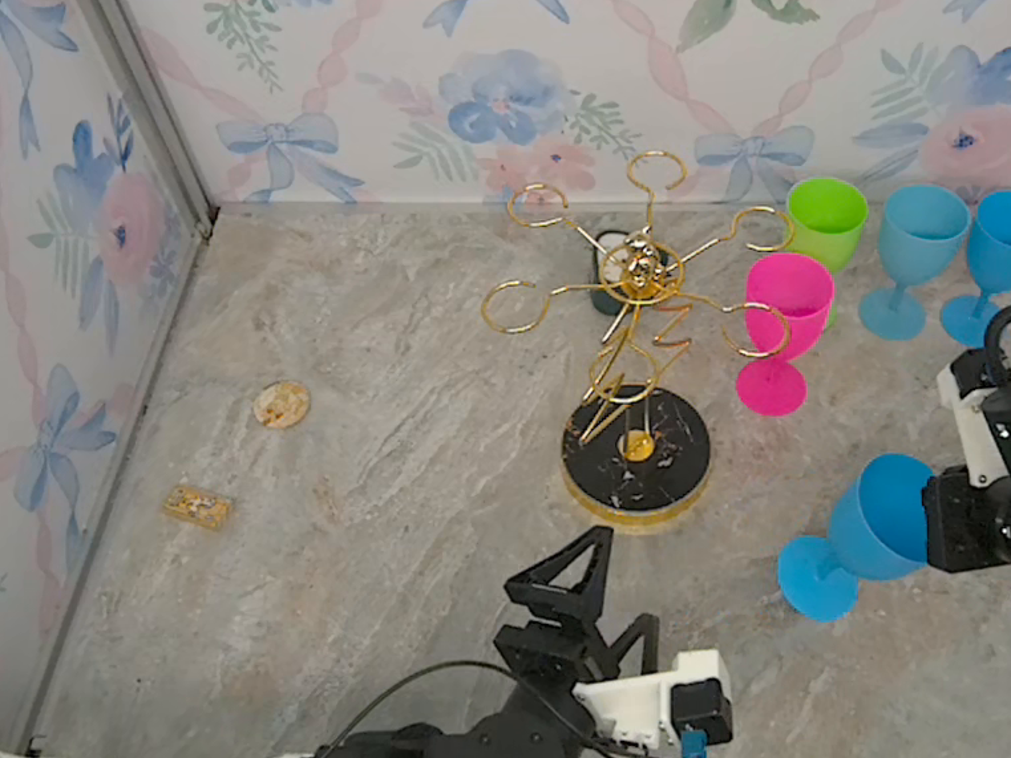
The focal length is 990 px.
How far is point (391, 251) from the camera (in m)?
1.19
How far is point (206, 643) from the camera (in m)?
0.89
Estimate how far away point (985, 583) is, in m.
0.93
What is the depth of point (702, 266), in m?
1.19
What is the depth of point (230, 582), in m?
0.93
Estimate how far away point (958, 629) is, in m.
0.90
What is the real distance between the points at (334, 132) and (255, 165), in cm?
11.4
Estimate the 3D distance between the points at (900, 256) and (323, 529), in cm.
63.9
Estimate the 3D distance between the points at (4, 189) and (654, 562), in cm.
67.6
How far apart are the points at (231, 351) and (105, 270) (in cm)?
15.4
